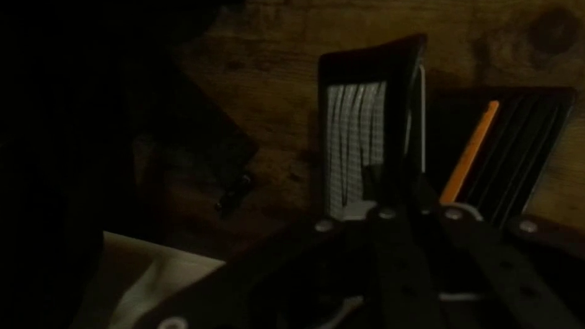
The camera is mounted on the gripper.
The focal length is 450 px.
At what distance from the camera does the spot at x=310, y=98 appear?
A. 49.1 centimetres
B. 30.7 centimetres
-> B
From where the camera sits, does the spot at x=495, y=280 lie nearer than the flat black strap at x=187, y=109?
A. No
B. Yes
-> B
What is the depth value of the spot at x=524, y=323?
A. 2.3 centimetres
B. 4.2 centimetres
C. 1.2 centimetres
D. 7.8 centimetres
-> D
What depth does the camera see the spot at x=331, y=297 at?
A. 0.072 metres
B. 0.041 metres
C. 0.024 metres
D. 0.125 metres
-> D
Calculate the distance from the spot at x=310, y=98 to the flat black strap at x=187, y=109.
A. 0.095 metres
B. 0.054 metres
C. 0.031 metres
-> A
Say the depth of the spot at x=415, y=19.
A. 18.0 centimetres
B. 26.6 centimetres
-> B
